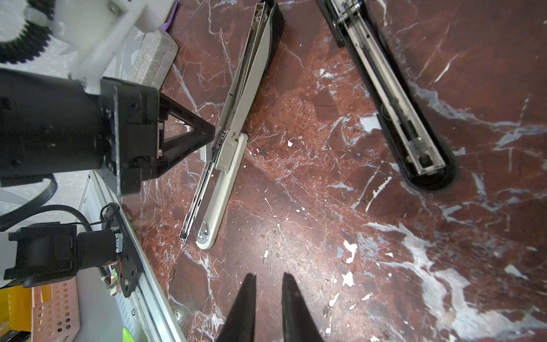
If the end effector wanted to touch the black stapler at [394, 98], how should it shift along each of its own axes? 8.9 cm right, 7.1 cm up, 7.7 cm forward
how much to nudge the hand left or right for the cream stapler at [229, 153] 4.2 cm left
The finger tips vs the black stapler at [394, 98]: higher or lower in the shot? Lower
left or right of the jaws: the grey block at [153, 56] Left
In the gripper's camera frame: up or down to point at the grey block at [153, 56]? Up
